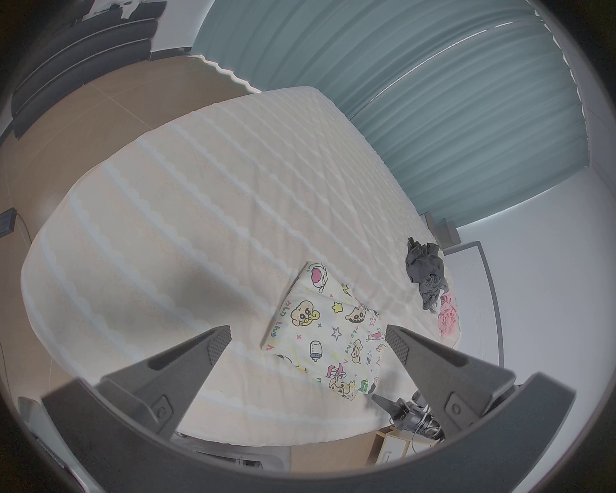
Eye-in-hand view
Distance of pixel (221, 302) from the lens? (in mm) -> 212 millimeters or so.
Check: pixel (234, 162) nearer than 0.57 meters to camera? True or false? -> true
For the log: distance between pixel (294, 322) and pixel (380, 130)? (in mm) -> approx 1530 millimeters
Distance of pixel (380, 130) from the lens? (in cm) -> I'd estimate 113.3 centimeters.
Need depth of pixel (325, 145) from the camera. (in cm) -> 56.5 centimeters or so.
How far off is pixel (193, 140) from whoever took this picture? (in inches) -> Approximately 10.1 inches.
